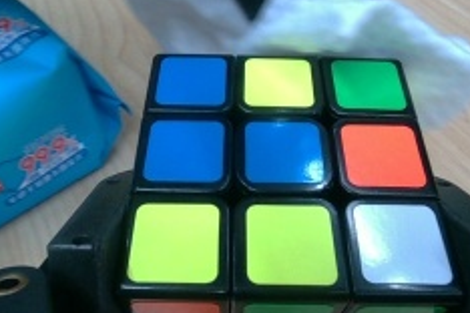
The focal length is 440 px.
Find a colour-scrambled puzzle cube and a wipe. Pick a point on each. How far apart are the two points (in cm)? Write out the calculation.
Colour-scrambled puzzle cube: at (286, 183), depth ≈ 7.2 cm
Wipe: at (364, 19), depth ≈ 9.1 cm
Gap in the image plane ≈ 3.9 cm
Depth gap = 9.1 - 7.2 = 1.9 cm
Straight-line distance = √(gap in the image plane² + depth gap²) = √(3.9² + 1.9²) = 4.3 cm
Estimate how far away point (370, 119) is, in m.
0.08
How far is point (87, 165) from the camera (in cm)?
19.8
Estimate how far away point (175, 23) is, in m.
0.11
